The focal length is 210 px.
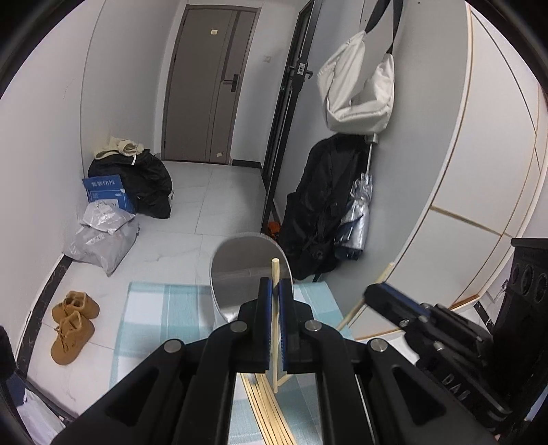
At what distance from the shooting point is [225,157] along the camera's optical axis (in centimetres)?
236.0

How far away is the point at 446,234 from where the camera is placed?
1.352ft

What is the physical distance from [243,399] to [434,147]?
21.92 inches

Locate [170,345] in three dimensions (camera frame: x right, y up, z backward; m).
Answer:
(-0.039, -0.043, -0.065)

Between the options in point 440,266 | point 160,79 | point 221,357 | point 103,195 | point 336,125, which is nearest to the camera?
point 221,357

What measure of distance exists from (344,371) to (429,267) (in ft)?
1.95

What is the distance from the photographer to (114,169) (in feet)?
2.92

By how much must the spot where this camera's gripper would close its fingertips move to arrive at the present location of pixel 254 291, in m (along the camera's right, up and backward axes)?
(-0.026, -0.045, -0.156)

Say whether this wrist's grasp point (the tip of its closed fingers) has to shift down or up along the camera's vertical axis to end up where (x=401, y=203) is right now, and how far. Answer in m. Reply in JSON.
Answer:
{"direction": "up", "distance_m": 0.102}

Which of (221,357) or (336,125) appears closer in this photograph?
(221,357)

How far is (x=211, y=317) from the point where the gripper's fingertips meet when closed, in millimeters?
278

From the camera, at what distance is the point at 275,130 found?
2.04m

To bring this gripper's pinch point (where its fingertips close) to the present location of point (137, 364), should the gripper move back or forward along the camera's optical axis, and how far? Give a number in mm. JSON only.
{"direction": "forward", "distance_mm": 103}

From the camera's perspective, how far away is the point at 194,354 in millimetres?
67

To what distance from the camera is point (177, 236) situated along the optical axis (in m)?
1.17

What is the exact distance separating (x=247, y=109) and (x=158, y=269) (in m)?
1.94

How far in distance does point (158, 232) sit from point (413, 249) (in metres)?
1.26

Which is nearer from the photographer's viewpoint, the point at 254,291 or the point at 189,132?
the point at 254,291

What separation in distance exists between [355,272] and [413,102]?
0.48 meters

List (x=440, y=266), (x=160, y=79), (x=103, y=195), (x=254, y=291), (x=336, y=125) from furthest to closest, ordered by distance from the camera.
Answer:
(x=160, y=79)
(x=103, y=195)
(x=440, y=266)
(x=336, y=125)
(x=254, y=291)

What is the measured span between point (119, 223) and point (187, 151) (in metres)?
1.62

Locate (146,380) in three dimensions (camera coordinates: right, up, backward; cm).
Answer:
(-4.3, -4.9, -4.8)

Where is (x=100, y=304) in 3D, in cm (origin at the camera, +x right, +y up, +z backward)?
(-75.6, -30.9, -65.1)

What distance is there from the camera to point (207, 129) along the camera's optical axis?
212.2cm

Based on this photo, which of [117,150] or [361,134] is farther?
[117,150]

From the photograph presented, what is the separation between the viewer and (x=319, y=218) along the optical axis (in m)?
0.54

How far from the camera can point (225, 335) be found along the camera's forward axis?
7.3 cm
